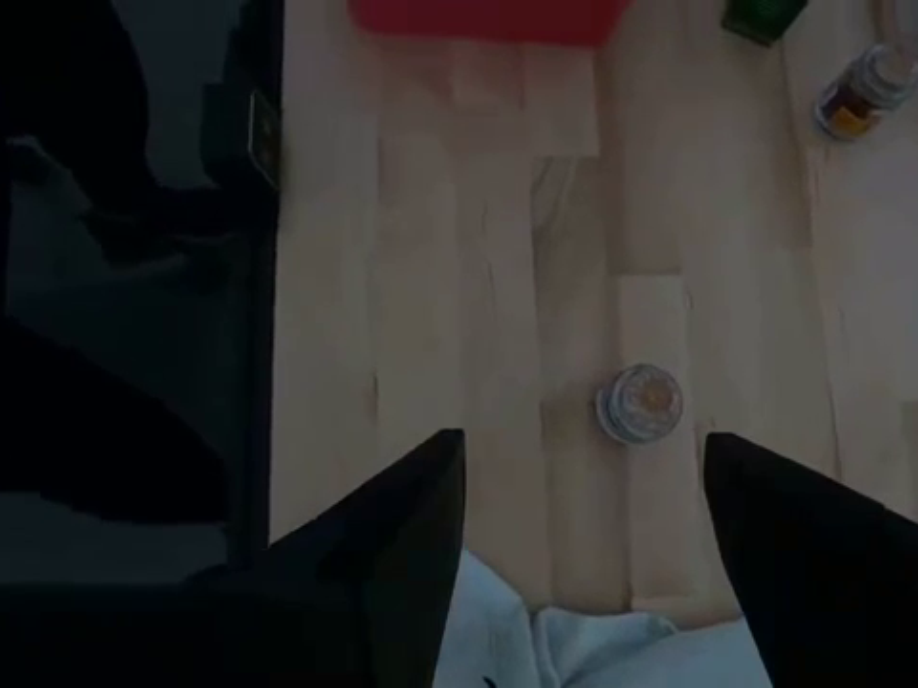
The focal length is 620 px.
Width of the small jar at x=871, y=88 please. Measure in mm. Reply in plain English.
To grasp the small jar at x=871, y=88, the gripper must open about 37 millimetres.

